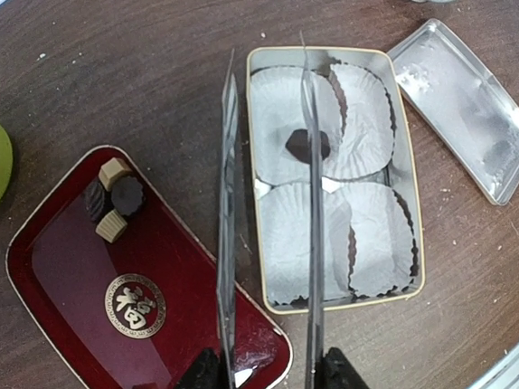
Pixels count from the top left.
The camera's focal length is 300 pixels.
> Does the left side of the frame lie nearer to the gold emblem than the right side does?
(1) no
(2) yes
2
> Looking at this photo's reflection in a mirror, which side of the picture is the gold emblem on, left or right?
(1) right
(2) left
1
